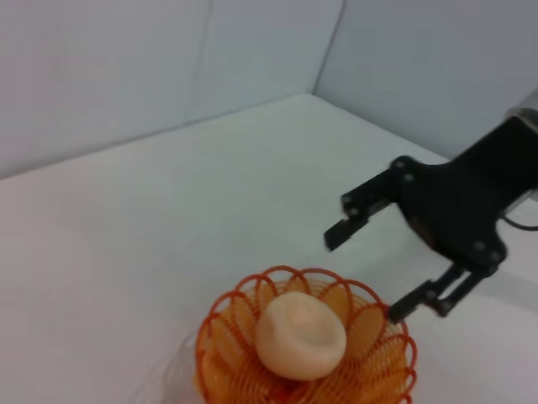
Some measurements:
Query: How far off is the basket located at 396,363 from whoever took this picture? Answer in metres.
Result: 0.359
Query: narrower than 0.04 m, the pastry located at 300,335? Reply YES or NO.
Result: NO
